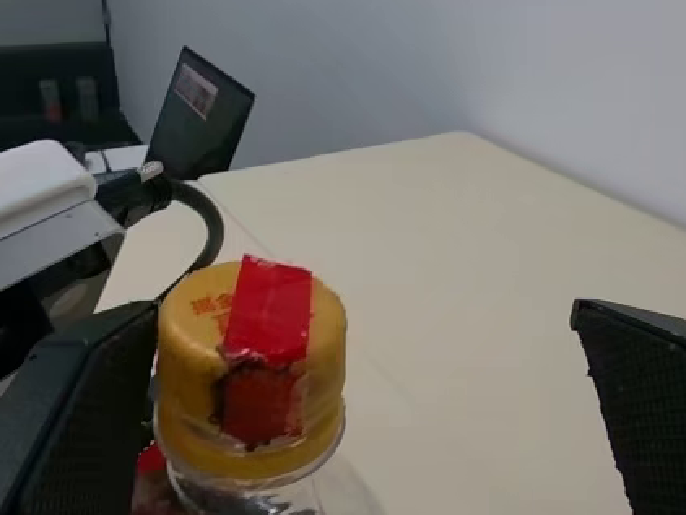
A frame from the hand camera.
Check: the spot at (x=98, y=233) nearer than 200 millimeters to camera? Format: JSON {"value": true}
Determine whether the spot at (x=664, y=502) is positioned at a distance of less than 41 millimeters from the camera. Format: JSON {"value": false}
Report the point-to-point distance between the yellow-orange cap seen at (x=251, y=364) and the spot at (x=683, y=510). Use mm. Format: JSON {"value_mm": 55}
